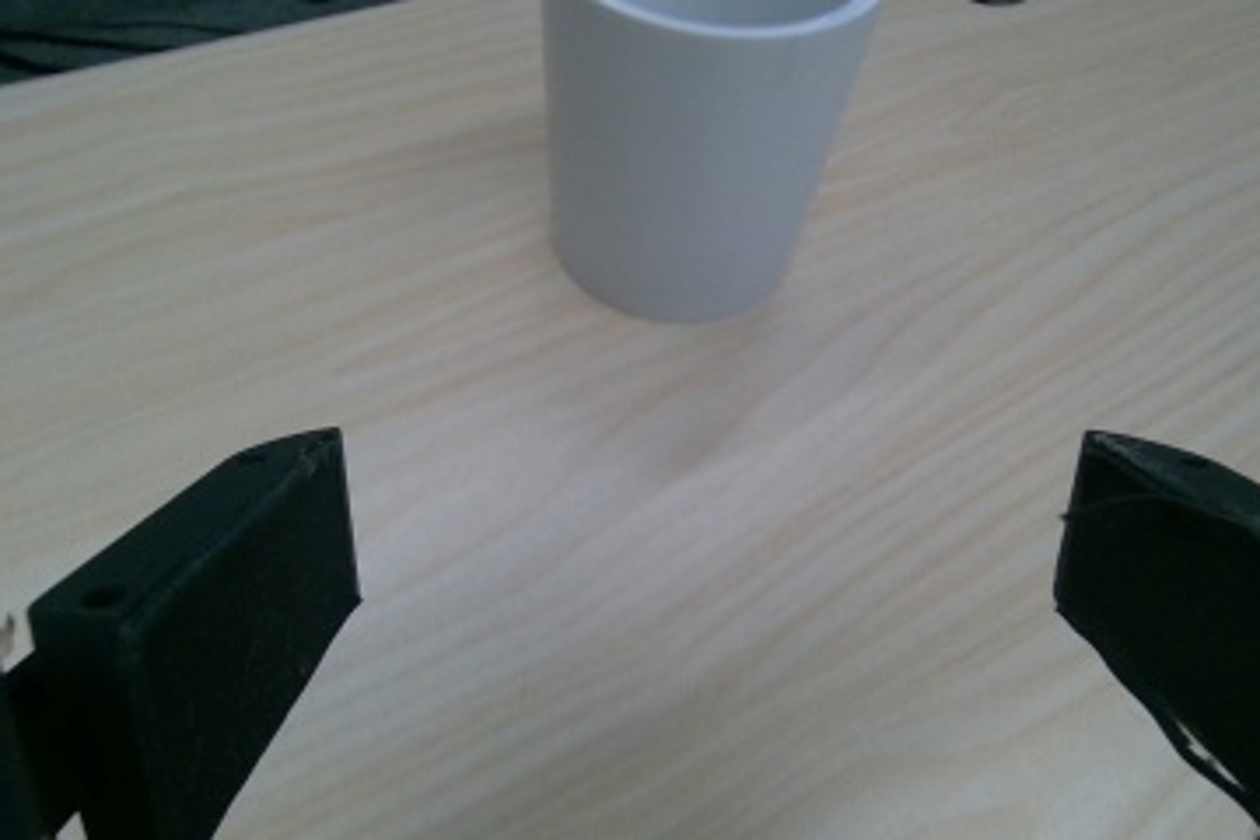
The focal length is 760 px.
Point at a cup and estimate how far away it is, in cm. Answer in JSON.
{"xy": [705, 148], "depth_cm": 18.7}
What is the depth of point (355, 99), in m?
0.288
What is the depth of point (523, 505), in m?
0.202
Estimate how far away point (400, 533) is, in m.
0.195
